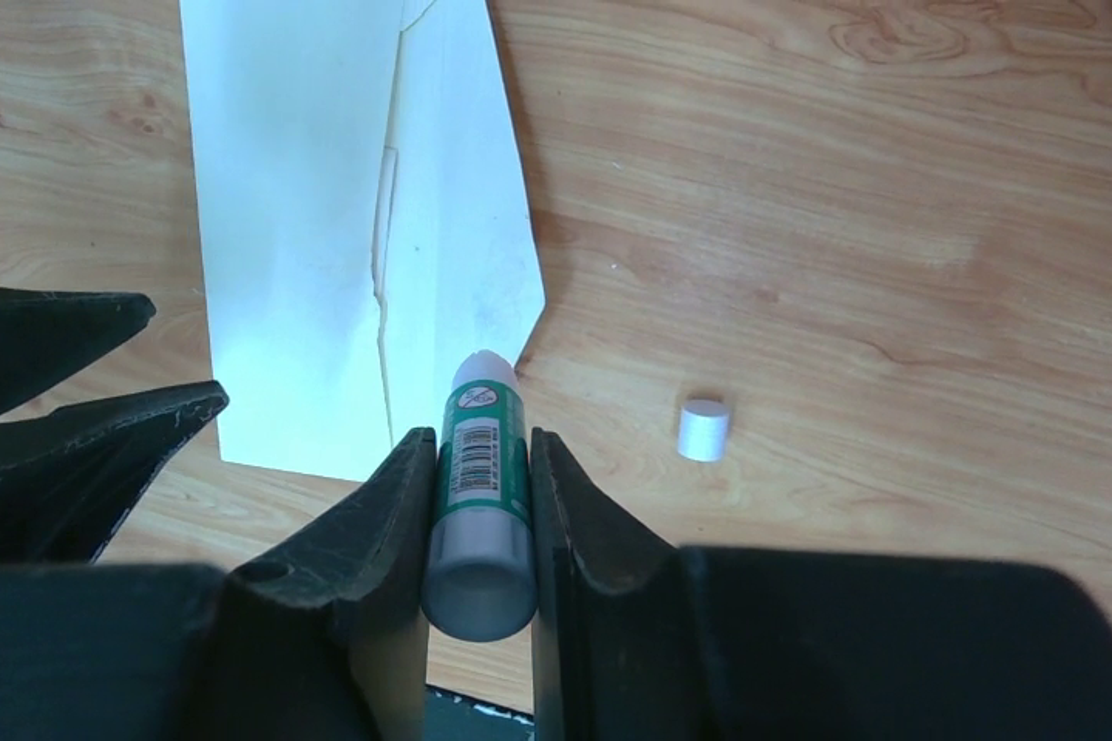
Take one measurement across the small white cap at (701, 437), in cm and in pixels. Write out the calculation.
Actual size ~ 2.6 cm
Endpoints: (698, 460), (708, 400)
Apparent size = sqrt((708 - 698)**2 + (460 - 400)**2) = 61 px
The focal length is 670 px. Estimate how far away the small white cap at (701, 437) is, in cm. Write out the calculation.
Distance from the camera = focal length * actual size / apparent size = 670 * 2.6 / 61 = 28.6 cm
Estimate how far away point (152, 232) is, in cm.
30.8
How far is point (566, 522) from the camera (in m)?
0.090
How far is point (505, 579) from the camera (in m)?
0.105
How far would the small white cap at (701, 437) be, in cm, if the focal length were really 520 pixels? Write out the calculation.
Distance from the camera = focal length * actual size / apparent size = 520 * 2.6 / 61 = 22.2 cm
